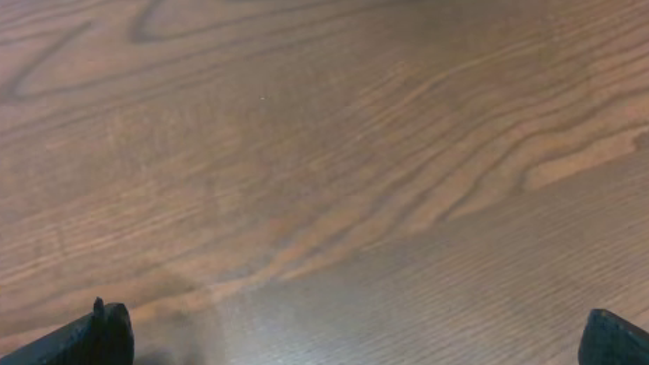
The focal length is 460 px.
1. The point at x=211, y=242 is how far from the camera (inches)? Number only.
15.7
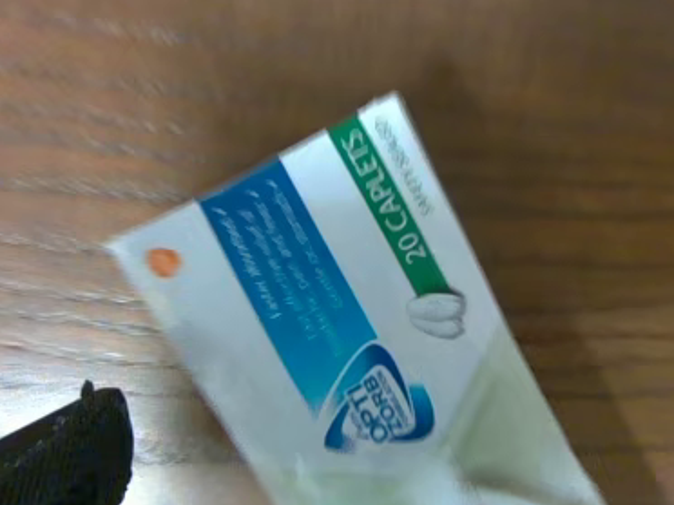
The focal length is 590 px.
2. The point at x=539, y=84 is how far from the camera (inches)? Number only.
4.8
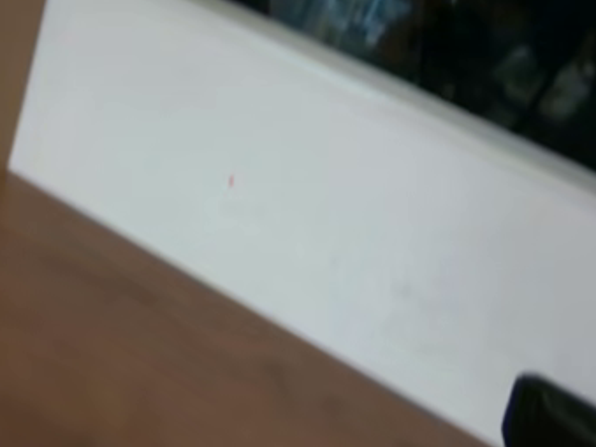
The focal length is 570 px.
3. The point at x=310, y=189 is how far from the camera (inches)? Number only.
30.3
